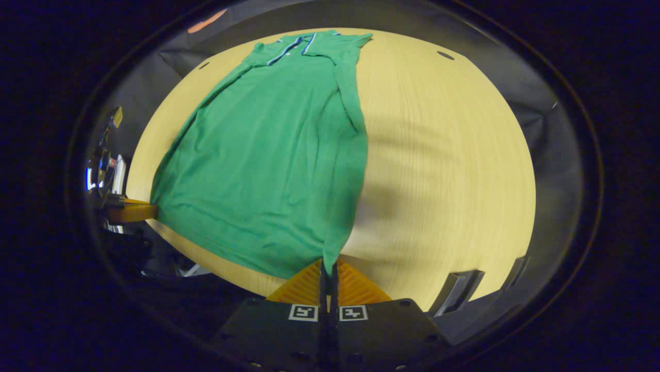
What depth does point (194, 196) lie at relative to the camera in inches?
6.83

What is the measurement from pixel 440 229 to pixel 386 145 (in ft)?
0.405

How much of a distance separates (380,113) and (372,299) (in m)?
0.212

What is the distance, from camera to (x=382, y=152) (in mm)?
171

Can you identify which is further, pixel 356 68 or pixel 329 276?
pixel 356 68

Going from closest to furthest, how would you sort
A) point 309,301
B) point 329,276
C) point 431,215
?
point 309,301
point 329,276
point 431,215

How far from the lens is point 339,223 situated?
0.154 metres

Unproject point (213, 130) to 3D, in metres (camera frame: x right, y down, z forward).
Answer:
(-0.181, -0.103, 0.190)

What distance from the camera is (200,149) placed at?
0.601ft

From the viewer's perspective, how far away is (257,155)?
17.8cm

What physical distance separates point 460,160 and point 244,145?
0.910 feet

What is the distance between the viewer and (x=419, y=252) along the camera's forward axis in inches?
5.85

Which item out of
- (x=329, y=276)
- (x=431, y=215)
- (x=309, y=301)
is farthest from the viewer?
(x=431, y=215)

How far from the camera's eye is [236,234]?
16.5cm

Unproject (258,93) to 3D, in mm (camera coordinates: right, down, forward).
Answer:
(-115, -174, 200)

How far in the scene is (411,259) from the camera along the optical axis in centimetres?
14.8

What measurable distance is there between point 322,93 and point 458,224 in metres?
0.256

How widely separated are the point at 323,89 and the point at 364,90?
0.059 m

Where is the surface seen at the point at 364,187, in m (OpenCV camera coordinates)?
(0.035, -0.003, 0.166)

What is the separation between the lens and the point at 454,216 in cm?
15.1

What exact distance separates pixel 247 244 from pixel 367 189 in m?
0.150

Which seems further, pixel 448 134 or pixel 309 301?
pixel 448 134

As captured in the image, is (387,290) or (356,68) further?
(356,68)
